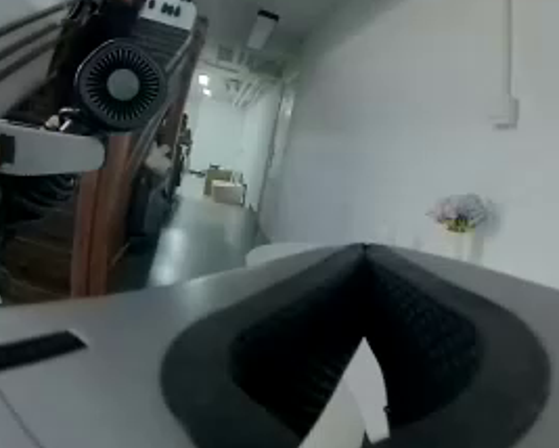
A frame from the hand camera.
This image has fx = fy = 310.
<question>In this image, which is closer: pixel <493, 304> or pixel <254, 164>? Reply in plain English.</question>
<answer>Of pixel <493, 304> and pixel <254, 164>, the lower depth value goes to pixel <493, 304>.</answer>
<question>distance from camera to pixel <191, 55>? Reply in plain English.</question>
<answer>Pixel <191, 55> sits 365 cm from the camera.</answer>
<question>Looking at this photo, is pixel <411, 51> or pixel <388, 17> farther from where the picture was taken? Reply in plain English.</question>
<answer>Between pixel <411, 51> and pixel <388, 17>, the more distant from the lens is pixel <388, 17>.</answer>
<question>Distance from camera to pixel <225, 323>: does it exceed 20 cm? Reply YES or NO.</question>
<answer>NO</answer>
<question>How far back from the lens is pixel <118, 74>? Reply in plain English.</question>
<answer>Seen from the camera, pixel <118, 74> lies at a depth of 23 cm.</answer>
